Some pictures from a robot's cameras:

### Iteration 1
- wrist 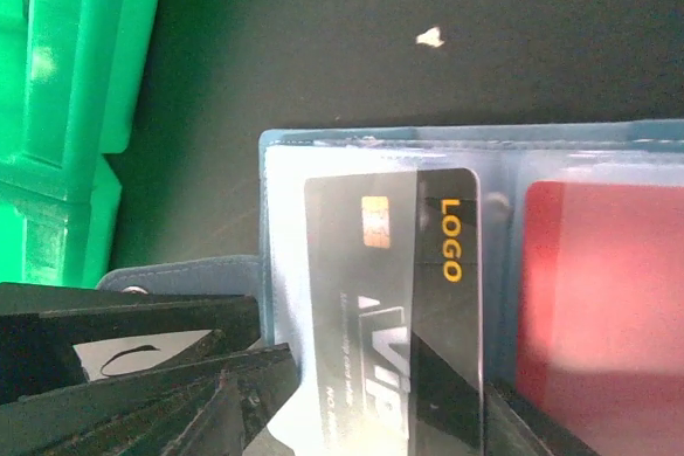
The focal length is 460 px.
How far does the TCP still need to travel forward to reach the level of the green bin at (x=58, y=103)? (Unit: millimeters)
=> 98

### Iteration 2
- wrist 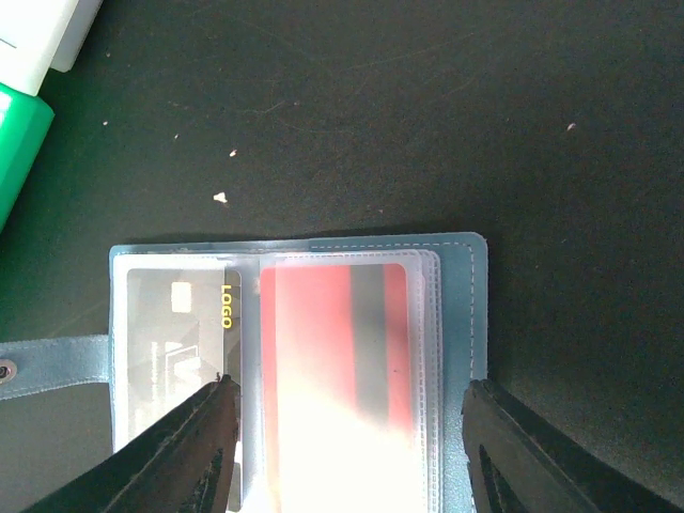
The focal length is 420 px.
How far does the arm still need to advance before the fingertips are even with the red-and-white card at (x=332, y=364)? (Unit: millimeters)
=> 31
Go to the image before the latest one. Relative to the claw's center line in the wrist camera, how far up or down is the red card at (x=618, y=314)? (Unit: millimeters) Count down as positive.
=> -32
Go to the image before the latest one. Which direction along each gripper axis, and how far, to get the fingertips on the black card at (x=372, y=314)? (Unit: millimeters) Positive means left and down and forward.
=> -3, -14, 13
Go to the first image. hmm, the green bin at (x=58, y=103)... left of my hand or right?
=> left
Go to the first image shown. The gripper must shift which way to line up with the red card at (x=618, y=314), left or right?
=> right
